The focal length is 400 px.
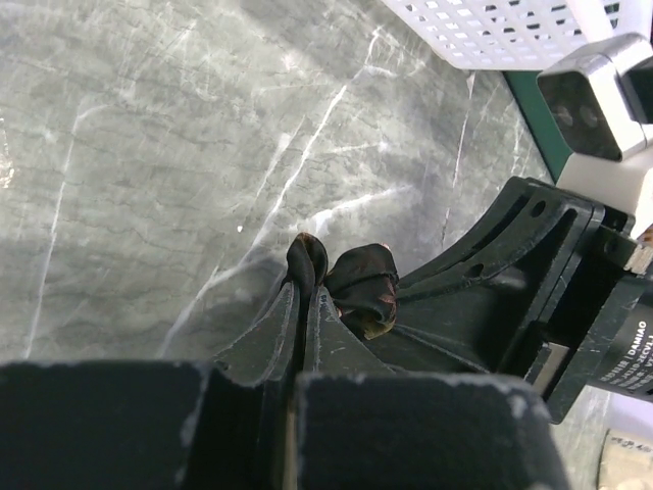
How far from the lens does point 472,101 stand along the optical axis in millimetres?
307

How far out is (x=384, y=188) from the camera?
0.237 m

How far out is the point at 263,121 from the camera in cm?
17.9

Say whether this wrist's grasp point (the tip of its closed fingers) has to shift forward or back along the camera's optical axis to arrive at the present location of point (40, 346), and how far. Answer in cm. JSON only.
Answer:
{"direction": "back", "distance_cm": 2.4}

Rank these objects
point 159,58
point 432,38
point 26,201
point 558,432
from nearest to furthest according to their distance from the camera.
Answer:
point 26,201, point 159,58, point 432,38, point 558,432

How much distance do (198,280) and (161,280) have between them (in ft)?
0.048

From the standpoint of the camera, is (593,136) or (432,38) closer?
(593,136)

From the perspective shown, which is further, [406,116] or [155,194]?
[406,116]

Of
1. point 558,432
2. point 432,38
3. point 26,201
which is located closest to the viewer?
point 26,201

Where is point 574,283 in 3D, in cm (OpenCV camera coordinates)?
(9.6, 1.4, 15.3)

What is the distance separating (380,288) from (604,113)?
0.105m

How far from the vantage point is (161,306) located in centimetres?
15.1

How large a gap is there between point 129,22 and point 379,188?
5.72 inches

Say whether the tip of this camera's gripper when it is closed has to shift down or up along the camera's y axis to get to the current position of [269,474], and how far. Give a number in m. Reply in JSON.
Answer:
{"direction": "down", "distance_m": 0.021}

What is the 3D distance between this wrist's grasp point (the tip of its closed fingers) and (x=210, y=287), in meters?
0.044

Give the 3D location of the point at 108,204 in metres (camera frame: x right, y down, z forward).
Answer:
(-0.075, -0.015, 0.137)

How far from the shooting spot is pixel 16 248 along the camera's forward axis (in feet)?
0.395

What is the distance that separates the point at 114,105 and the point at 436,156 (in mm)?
202

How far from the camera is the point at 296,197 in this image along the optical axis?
0.193 meters

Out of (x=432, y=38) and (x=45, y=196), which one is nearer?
(x=45, y=196)

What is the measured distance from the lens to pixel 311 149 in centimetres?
19.8

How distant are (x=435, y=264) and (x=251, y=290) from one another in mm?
84

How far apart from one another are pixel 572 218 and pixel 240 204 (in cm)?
12.9

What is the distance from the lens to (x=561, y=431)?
48.0 centimetres

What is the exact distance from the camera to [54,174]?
12.6 cm

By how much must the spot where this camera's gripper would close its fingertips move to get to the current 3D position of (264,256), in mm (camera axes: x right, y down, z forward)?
(-21, -14, 32)

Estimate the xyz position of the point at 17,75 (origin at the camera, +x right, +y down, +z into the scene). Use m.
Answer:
(-0.093, -0.052, 0.119)
